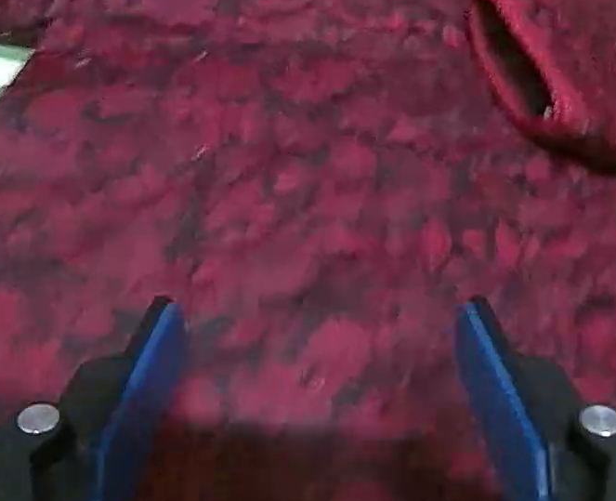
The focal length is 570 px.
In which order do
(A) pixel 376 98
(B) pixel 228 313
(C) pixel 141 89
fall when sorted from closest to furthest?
(B) pixel 228 313 → (C) pixel 141 89 → (A) pixel 376 98

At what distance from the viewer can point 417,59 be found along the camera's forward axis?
223mm

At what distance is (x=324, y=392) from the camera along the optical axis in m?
0.139

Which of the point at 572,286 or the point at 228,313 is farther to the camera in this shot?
the point at 572,286

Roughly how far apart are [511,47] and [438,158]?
0.083 metres

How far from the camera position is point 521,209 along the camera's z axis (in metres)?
0.194

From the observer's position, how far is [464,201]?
18.8 cm

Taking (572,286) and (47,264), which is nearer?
(47,264)

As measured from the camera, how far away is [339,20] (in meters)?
0.221

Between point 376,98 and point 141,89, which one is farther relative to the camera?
point 376,98

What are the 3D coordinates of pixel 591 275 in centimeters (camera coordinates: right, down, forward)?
(10.1, 1.2, 18.7)

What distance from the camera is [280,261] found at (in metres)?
0.156

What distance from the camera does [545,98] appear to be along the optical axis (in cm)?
22.0

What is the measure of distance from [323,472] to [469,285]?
2.90 inches

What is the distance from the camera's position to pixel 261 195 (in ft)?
0.548

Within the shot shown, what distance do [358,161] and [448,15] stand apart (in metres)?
0.110

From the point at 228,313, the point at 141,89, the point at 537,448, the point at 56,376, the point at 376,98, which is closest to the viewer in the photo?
the point at 537,448

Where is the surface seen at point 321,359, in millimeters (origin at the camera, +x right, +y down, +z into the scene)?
(3, 28, 144)

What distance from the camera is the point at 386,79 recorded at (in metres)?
0.211

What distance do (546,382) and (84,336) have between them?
100mm

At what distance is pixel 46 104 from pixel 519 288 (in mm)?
159

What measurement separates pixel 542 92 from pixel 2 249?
0.694 feet

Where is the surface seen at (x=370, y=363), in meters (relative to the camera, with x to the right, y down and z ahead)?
(0.016, 0.030, 0.146)
